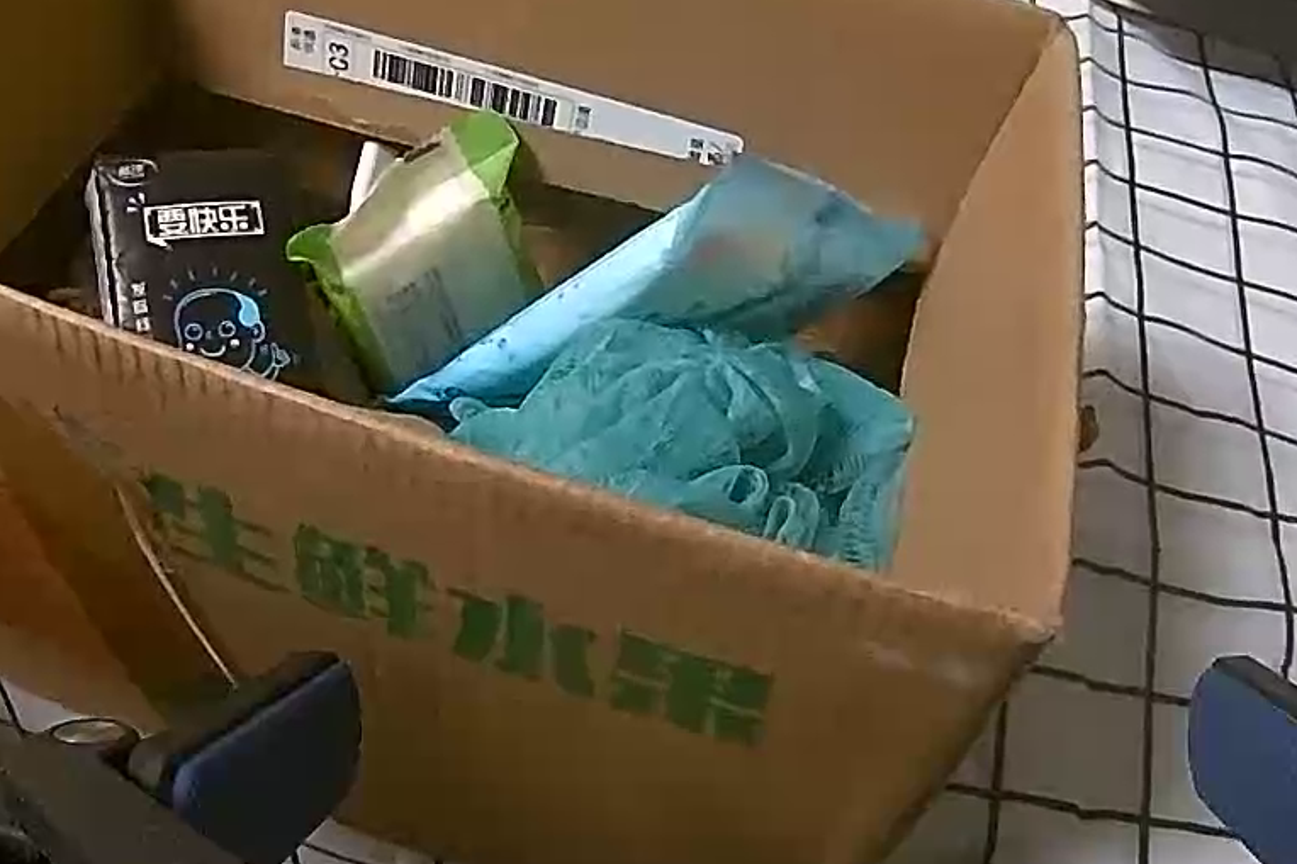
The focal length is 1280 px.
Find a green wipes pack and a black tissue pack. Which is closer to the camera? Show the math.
Green wipes pack: pixel (425, 265), depth: about 30.4 cm
Black tissue pack: pixel (204, 265), depth: about 27.6 cm
Depths: 27.6 < 30.4
Closer: black tissue pack
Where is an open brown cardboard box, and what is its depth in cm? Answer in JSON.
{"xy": [527, 622], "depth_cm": 19.2}
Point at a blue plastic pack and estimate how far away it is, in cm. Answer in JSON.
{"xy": [696, 265], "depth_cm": 27.4}
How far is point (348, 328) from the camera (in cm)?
30.6
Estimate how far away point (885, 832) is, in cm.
22.1
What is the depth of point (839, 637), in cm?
17.9
